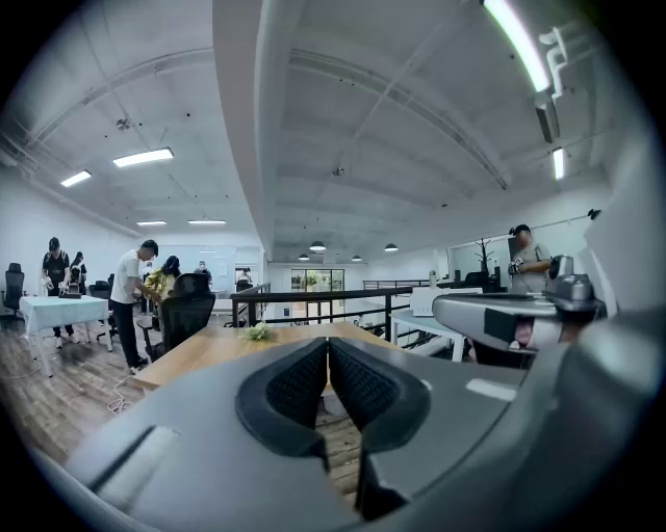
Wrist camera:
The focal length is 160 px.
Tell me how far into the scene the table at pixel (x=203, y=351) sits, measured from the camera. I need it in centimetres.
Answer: I'd estimate 62.8cm.
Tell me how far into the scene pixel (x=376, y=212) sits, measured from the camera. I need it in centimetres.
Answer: I'd estimate 567.8cm.
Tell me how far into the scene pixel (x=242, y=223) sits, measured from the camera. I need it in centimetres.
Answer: I'd estimate 530.7cm.
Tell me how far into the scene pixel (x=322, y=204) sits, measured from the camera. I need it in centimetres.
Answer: I'd estimate 498.7cm.
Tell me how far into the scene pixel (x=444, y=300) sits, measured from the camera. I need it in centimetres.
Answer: I'd estimate 12.3cm.
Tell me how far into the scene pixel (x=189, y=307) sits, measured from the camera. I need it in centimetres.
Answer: I'd estimate 95.0cm.
